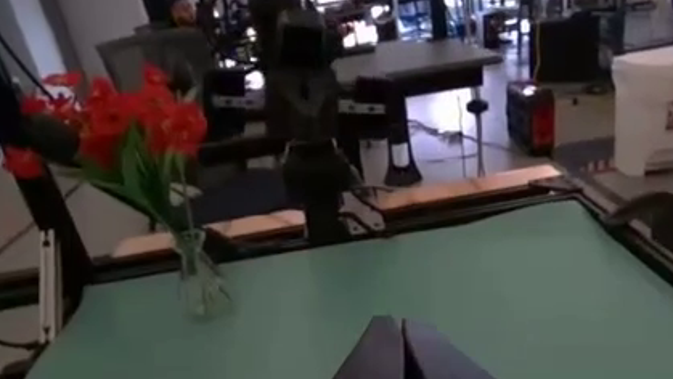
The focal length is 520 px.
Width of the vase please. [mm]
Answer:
around 46 mm
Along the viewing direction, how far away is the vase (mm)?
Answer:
around 634 mm
